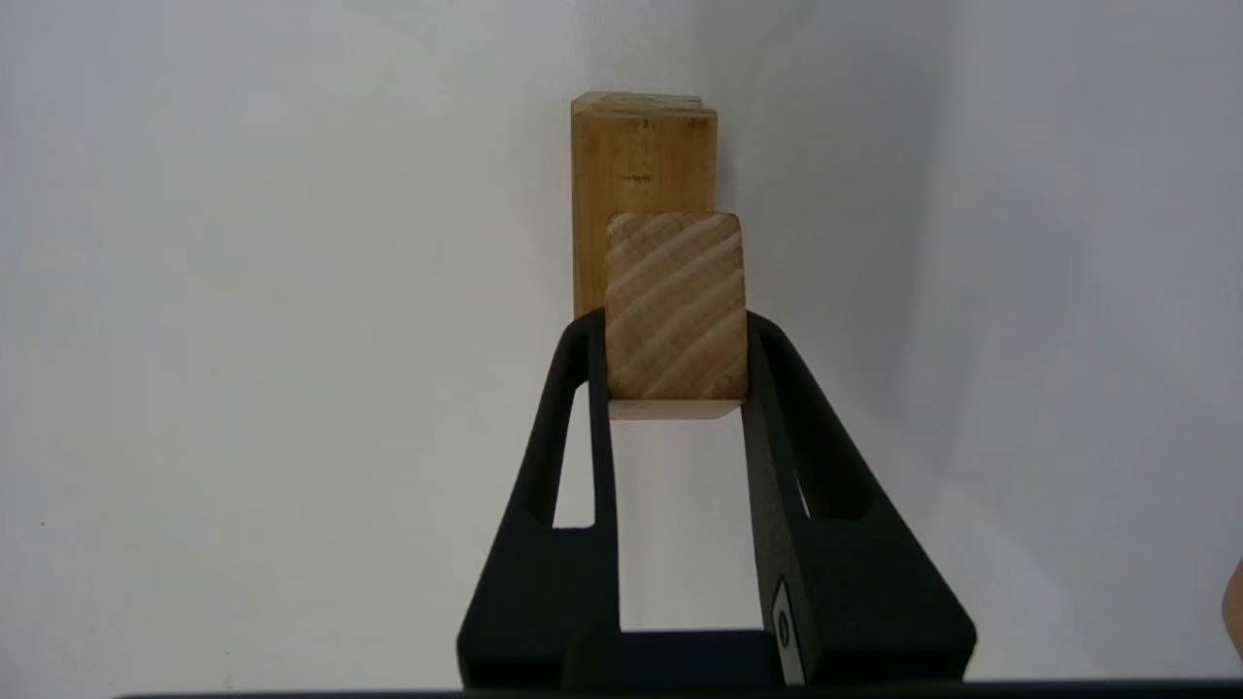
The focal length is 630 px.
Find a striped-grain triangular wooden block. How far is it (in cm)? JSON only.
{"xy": [676, 306], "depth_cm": 10.9}
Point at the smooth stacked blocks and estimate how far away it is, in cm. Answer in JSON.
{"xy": [641, 166], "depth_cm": 12.7}
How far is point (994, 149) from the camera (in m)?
0.160
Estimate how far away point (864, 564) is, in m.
0.073
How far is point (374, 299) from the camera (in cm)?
19.7
